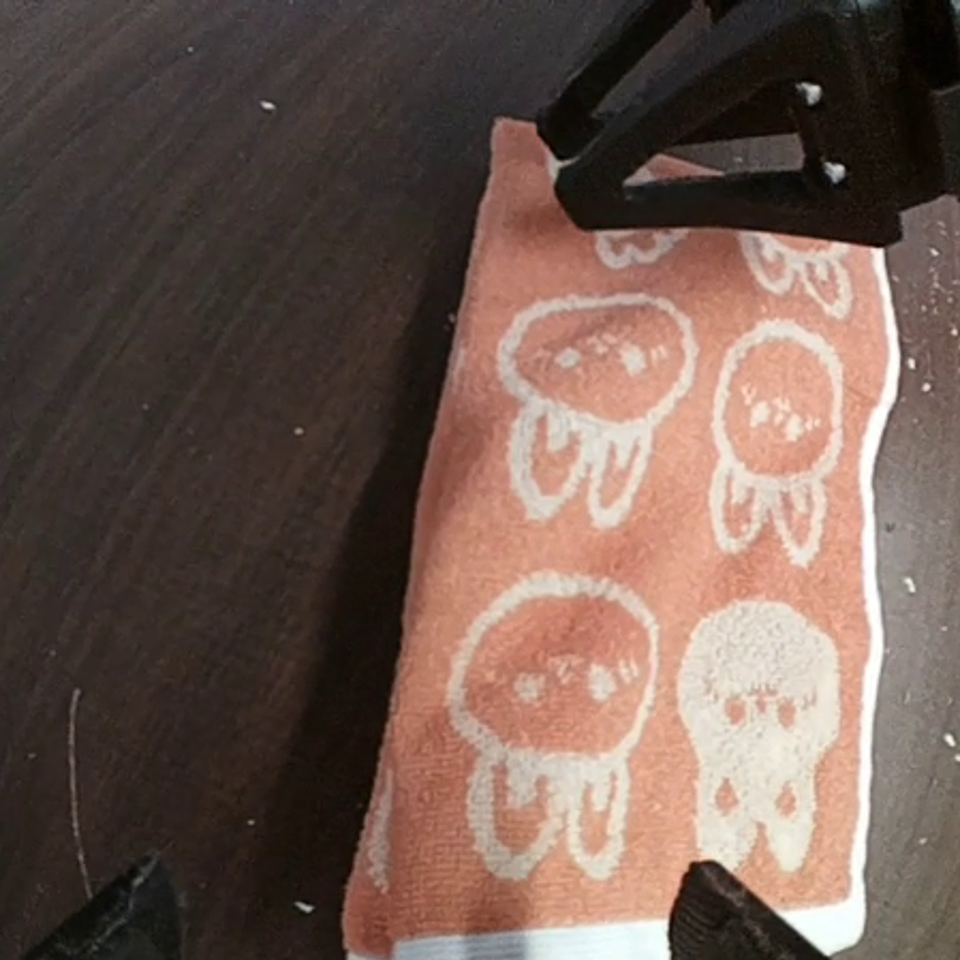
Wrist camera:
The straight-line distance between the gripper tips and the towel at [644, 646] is 0.082 metres.
